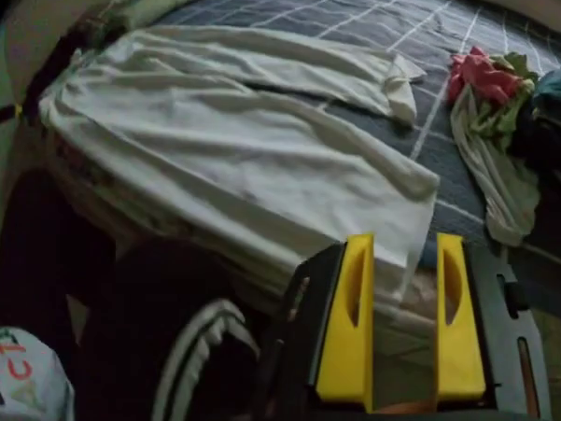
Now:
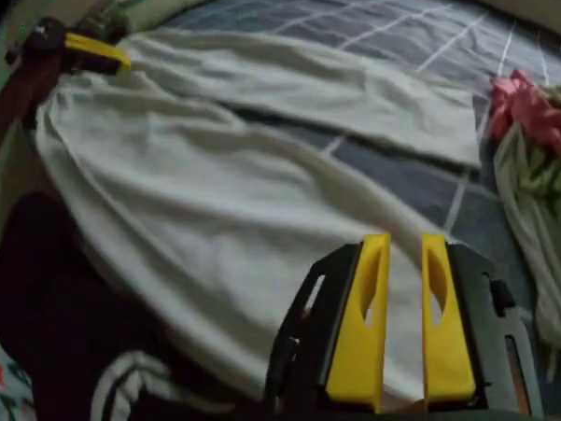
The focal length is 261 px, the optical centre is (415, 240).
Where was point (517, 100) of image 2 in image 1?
[466, 65]
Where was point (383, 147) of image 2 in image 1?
[360, 107]
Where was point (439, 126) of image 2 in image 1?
[406, 91]
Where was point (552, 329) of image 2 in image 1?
[499, 228]
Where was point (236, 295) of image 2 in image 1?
[258, 198]
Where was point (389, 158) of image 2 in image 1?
[366, 114]
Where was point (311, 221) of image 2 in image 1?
[311, 151]
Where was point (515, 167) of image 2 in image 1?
[467, 117]
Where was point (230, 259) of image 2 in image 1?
[252, 177]
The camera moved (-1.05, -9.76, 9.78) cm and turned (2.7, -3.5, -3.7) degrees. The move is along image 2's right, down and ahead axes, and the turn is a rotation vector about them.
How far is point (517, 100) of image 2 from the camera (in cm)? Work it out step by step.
In image 1: (466, 65)
Lens distortion: too large to triangulate
Depth by eye ≈ 36.9 cm
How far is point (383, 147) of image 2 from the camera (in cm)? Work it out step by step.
In image 1: (360, 107)
Lens distortion: too large to triangulate
Depth by eye ≈ 36.2 cm
